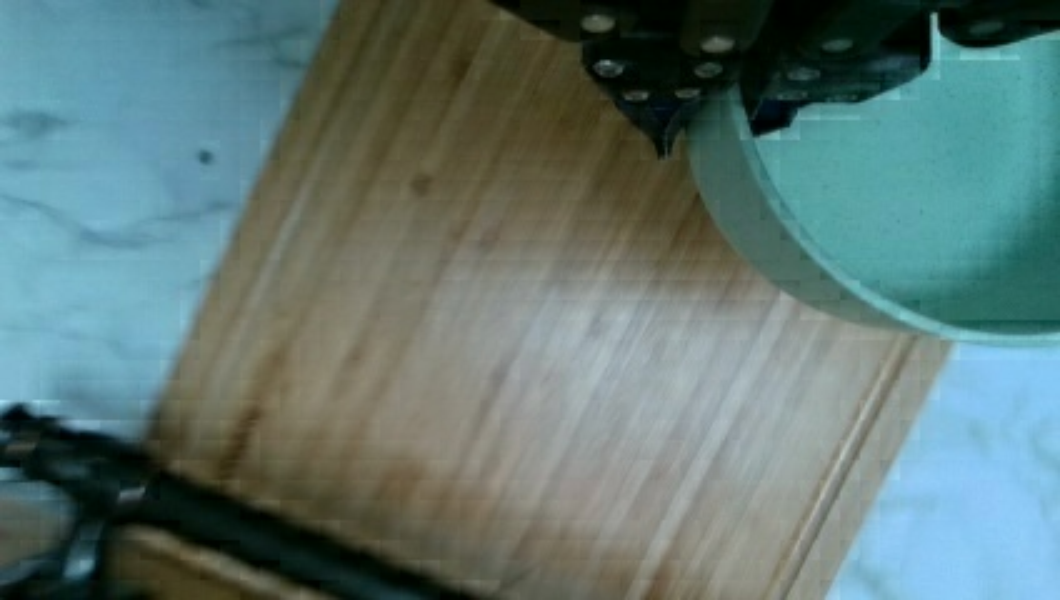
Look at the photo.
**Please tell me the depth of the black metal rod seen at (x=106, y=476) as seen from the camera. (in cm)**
approx. 26.1 centimeters

